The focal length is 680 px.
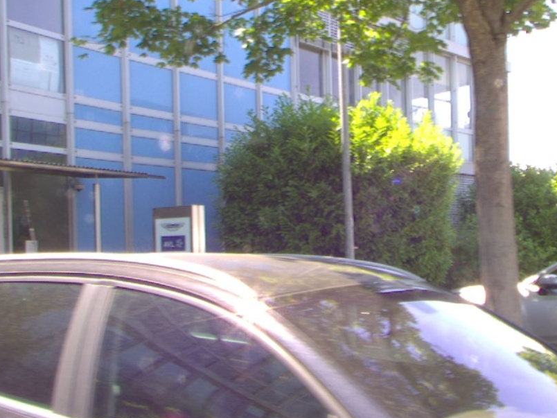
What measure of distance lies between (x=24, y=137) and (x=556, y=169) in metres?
13.8

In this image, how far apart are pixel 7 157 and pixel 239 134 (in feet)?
13.2

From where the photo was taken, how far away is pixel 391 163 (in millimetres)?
11169

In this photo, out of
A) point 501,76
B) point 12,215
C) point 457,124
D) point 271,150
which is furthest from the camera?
point 457,124

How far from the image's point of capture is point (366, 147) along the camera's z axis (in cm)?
1109

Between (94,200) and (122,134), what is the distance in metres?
1.35

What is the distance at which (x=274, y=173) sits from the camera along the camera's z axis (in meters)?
11.5

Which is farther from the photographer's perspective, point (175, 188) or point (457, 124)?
point (457, 124)

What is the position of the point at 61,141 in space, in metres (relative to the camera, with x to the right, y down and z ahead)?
(-3.73, -1.11, 12.03)

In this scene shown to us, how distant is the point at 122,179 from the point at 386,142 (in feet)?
16.2

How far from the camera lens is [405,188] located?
11846mm

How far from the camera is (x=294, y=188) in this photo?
1111 centimetres

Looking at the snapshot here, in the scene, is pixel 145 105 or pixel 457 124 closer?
pixel 145 105

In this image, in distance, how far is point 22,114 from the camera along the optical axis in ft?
36.6

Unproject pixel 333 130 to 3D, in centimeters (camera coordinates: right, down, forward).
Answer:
(95, -128, 1176)

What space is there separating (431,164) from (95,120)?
19.7 ft

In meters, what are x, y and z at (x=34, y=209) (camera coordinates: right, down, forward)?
(-4.35, 0.02, 12.44)

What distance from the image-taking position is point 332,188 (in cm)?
1104

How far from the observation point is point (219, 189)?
14.6m

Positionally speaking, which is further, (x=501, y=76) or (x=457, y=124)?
(x=457, y=124)

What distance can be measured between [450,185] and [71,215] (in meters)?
6.92

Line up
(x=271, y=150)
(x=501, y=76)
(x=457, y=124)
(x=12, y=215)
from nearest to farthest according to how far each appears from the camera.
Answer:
(x=501, y=76)
(x=12, y=215)
(x=271, y=150)
(x=457, y=124)

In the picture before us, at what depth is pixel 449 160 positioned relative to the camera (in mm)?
12397
